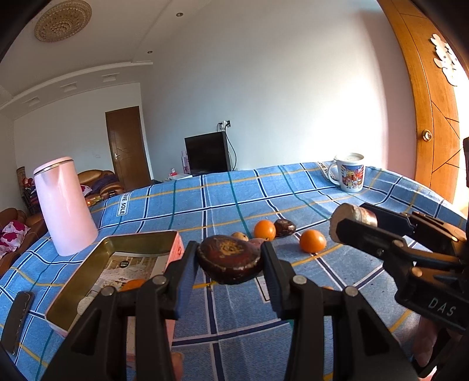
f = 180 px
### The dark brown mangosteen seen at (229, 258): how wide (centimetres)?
3.7 centimetres

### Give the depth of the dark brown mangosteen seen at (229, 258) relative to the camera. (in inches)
3.9 inches

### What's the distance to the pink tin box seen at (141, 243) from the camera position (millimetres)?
269 millimetres

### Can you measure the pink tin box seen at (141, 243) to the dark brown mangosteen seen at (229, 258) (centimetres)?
22.8 centimetres

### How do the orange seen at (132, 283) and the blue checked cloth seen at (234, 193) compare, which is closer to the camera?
the orange

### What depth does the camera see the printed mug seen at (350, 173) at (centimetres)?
39.9 centimetres

